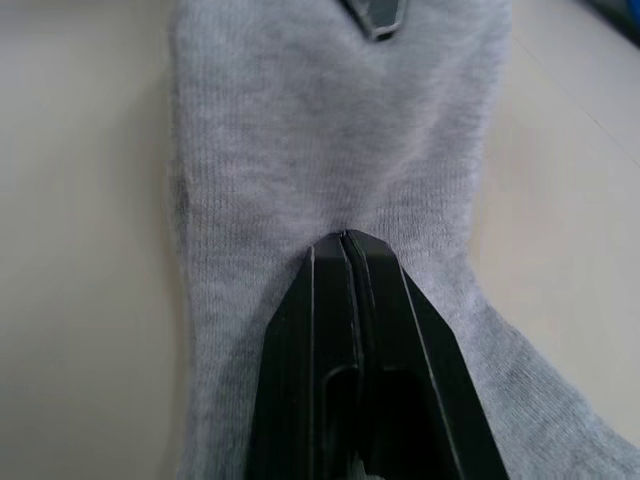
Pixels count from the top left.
the spot at pixel (553,459) distance from viewpoint:
7.9cm.
distance from the spot at pixel (262,58) to the socks located at (330,129):
2.0cm.
depth order the spot at pixel (318,172) vs the spot at pixel (344,294) - farther:
The spot at pixel (318,172).
the spot at pixel (384,225) / the spot at pixel (553,459) distance:
6.0cm.
the socks located at (330,129) depth from viewpoint:
8.6cm.
the spot at pixel (344,294) distance from the spot at pixel (247,364):
2.7cm.
